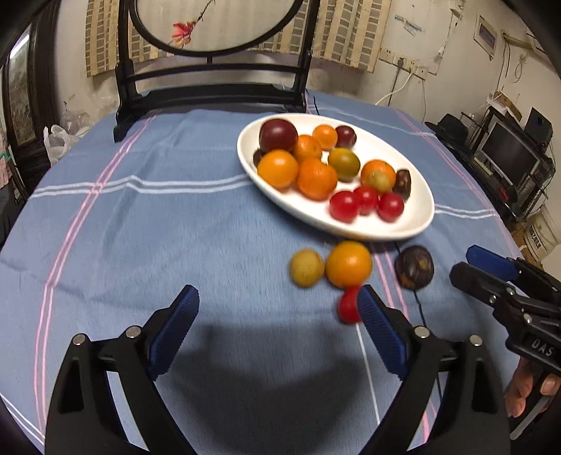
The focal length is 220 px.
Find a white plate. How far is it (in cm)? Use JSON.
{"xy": [417, 215], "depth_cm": 21.3}
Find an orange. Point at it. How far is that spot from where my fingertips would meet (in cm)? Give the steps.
Where the fingertips would meet: at (276, 286), depth ≈ 13.1 cm
Orange: at (349, 261), depth ≈ 14.8 cm
Forward = object depth - fingertip depth = 14.8 - 13.1 = 1.7 cm
Right of the fingertips ≈ 5.3 cm
Down from the fingertips ≈ -1.2 cm
Distance = √(forward² + right² + down²) = √(1.7² + 5.3² + (-1.2)²) = 5.7 cm
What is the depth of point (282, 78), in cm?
86.8
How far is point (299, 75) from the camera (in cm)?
31.8
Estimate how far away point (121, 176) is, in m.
0.216
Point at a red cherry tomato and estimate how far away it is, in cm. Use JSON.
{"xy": [369, 195], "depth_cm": 20.0}
